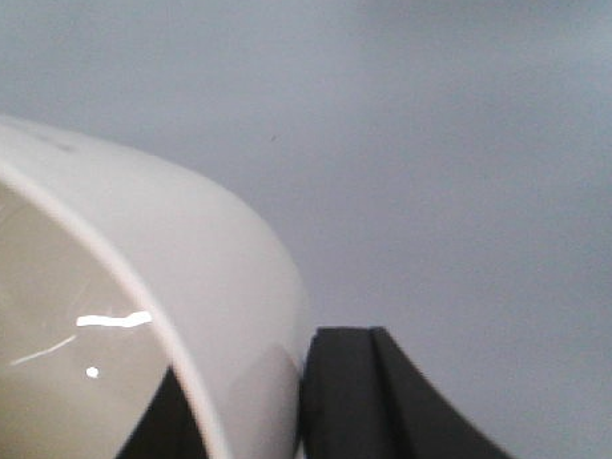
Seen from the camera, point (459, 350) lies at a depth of 1.22 meters.
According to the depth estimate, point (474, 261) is 1.31 meters from the camera.
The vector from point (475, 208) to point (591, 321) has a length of 0.29 meters.
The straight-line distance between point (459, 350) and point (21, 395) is 1.12 meters.
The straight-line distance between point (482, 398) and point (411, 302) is 0.21 meters.
